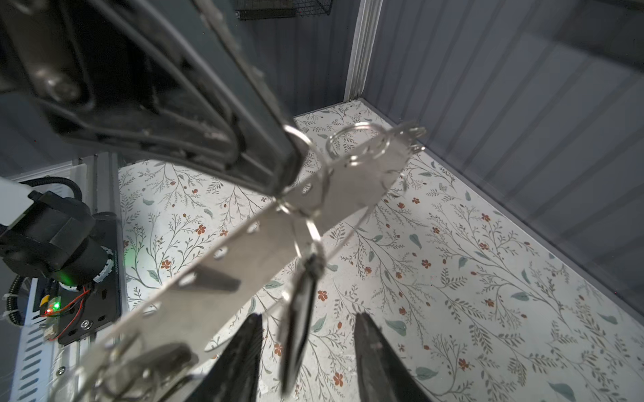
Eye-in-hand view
From where the picture was taken, the spot at (242, 63) is about 1.9 inches away.
From where the picture was taken, the spot at (216, 201) is about 18.5 inches away.
From where the picture was taken, the spot at (345, 30) is about 26.5 inches away.
From where the picture was taken, the spot at (162, 206) is about 17.7 inches away.
